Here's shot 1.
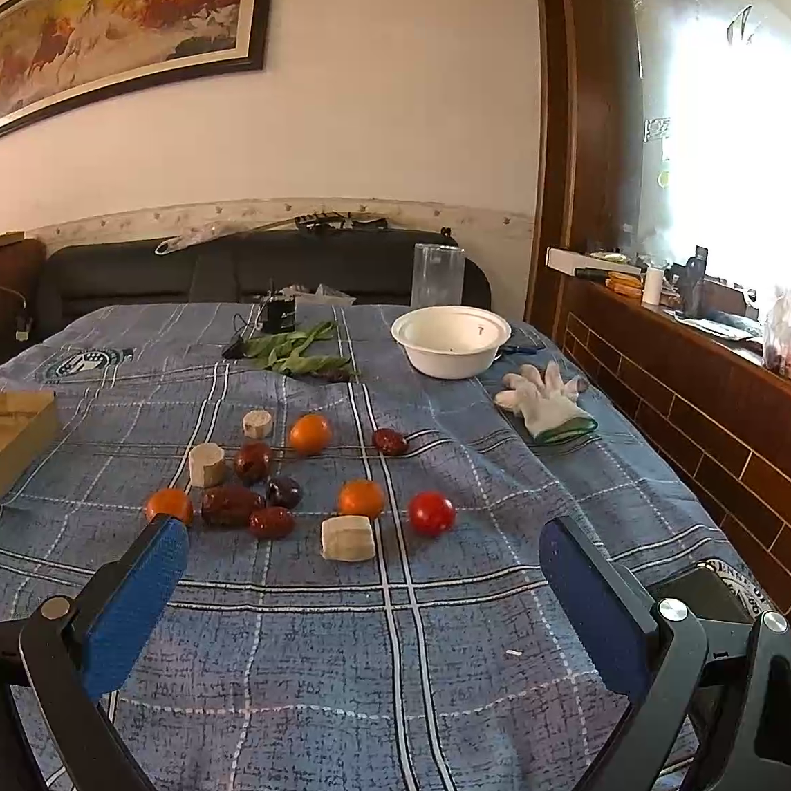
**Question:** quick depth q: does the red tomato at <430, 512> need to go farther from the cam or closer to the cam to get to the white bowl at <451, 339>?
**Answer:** farther

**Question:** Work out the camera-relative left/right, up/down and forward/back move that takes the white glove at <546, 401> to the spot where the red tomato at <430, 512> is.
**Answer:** left: 146 millimetres / down: 69 millimetres / back: 146 millimetres

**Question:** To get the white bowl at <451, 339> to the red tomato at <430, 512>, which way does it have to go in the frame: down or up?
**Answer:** down

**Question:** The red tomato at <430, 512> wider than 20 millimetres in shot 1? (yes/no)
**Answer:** yes

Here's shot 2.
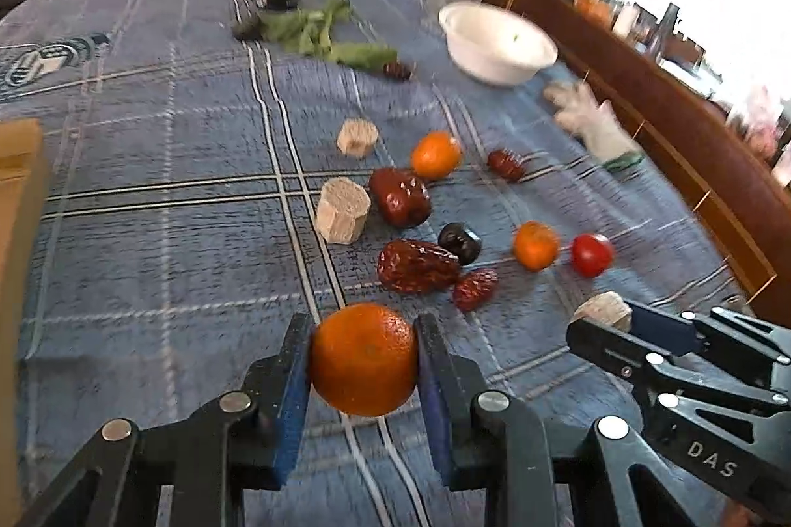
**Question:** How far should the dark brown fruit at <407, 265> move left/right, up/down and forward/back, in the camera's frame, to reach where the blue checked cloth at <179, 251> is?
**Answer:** left: 118 millimetres / up: 7 millimetres / back: 4 millimetres

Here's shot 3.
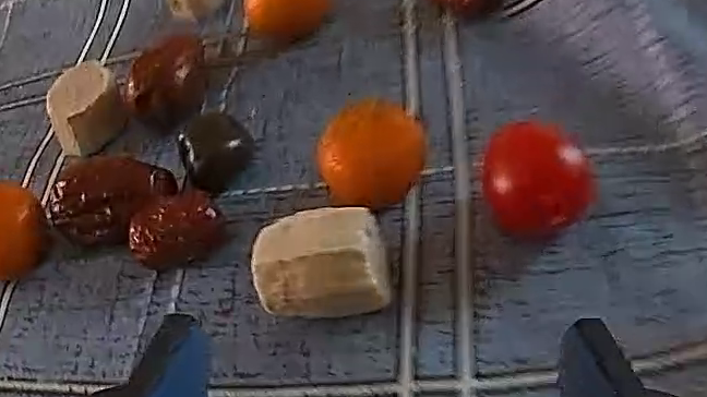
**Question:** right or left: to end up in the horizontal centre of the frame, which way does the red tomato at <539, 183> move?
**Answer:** left

